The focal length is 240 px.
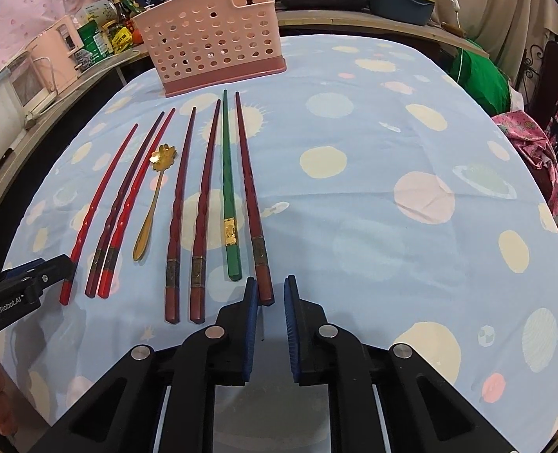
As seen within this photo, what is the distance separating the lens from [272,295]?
4.92 inches

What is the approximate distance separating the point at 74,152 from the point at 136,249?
292mm

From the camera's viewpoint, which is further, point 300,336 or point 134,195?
point 134,195

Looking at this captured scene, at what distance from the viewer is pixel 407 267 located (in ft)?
0.400

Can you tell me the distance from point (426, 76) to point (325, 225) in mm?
311

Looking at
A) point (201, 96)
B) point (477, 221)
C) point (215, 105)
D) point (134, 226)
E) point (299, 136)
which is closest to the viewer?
point (477, 221)

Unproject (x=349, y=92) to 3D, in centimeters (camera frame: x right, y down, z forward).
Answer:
(7.6, -14.4, 22.6)

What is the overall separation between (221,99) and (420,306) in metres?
0.281

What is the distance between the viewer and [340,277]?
12.6cm

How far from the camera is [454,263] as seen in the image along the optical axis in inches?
4.61

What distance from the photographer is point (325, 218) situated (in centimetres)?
14.7

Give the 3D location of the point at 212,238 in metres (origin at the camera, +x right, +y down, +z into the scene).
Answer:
(-0.043, 0.008, 0.151)

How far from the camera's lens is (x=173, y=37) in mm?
220

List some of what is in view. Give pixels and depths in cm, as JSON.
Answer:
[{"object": "pink basket", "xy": [212, 41], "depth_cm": 23.3}]

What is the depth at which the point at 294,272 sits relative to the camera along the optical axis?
0.131m

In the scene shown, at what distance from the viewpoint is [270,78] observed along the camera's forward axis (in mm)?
266

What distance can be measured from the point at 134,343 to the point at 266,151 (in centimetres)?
16.9
